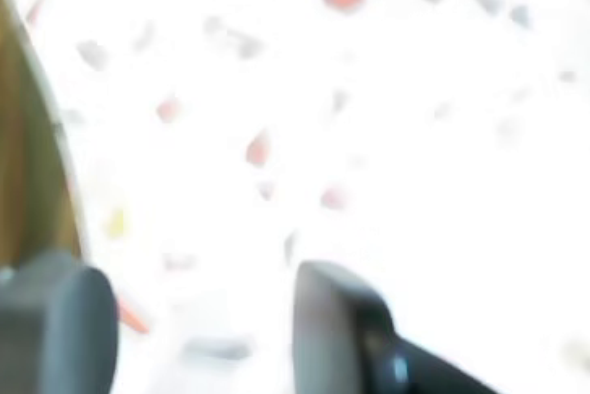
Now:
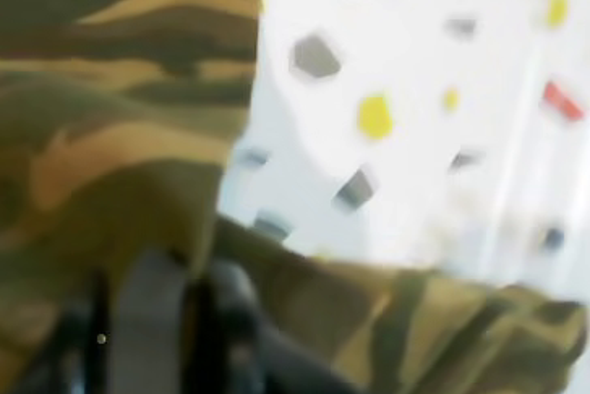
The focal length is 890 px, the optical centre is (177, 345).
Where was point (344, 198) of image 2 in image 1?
out of view
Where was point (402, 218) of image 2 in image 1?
out of view
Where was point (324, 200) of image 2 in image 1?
out of view
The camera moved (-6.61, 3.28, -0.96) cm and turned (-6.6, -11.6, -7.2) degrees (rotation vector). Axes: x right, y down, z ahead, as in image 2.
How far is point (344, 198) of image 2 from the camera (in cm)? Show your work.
In image 1: out of view, so can't triangulate
Estimated depth ≈ 24.3 cm
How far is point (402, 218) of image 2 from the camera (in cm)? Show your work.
In image 1: out of view, so can't triangulate
Estimated depth ≈ 24.1 cm
